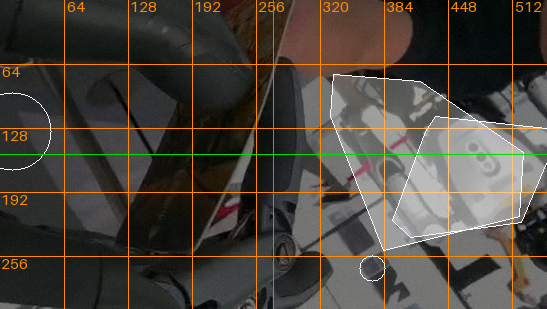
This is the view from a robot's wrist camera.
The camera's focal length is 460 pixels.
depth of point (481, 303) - 5.01 m
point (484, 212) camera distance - 1.59 m
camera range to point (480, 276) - 5.06 m
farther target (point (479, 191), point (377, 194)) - point (377, 194)
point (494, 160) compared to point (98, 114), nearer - point (494, 160)
